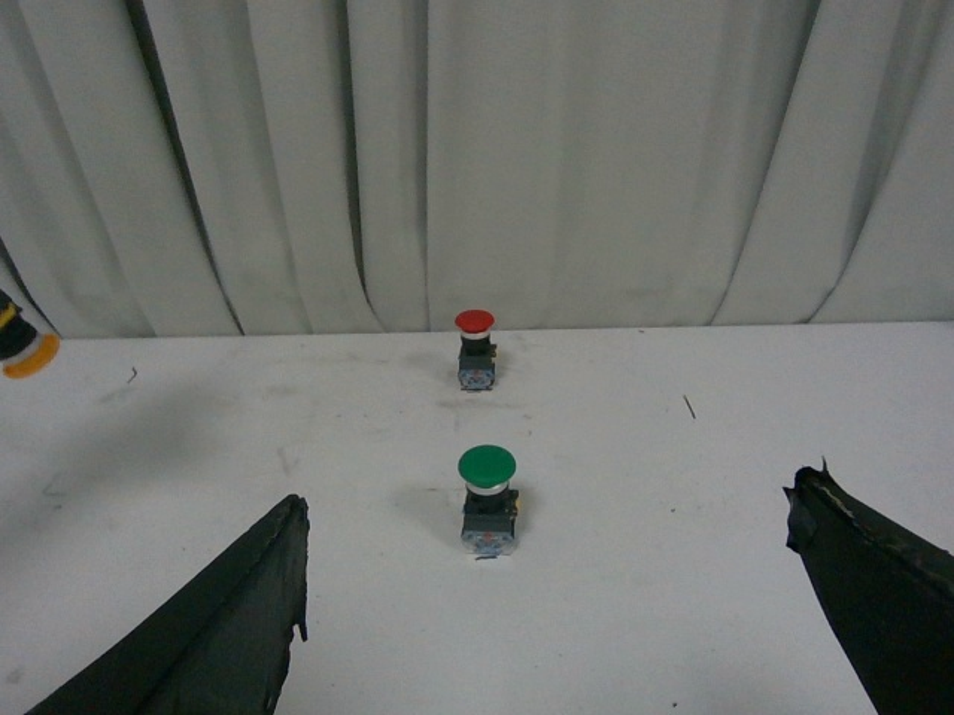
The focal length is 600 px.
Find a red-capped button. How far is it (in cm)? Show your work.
Pixel: (471, 321)
Endpoints: (455, 321), (494, 321)
Size in the image = 494 - 455 = 39 px
Physical size: about 3.8 cm
Distance from the camera = focal length * physical size / size in the image = 600 * 3.8 / 39 = 58.5 cm
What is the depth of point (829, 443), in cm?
52.2
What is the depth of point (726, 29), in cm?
51.9
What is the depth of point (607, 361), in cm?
65.1
